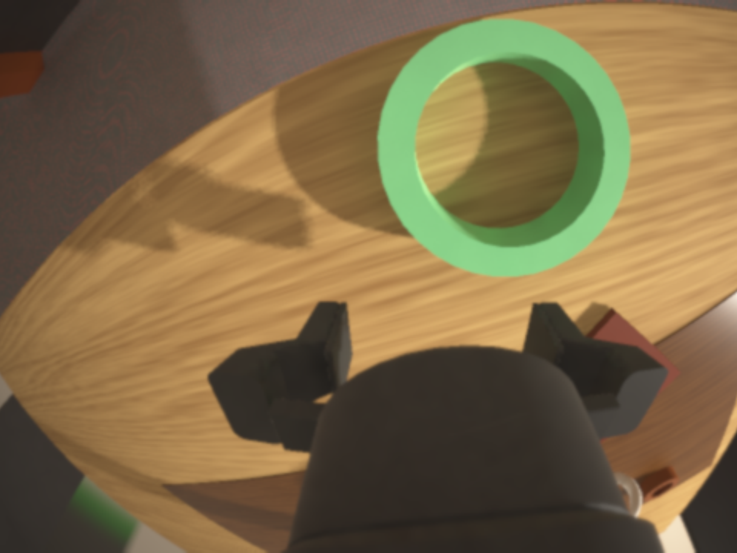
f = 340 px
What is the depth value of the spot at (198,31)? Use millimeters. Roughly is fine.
~810 mm
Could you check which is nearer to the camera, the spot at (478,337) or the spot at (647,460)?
The spot at (478,337)
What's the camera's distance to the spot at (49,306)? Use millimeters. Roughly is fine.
~223 mm
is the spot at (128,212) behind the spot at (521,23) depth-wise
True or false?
True
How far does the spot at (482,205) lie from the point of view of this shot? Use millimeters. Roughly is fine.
~144 mm
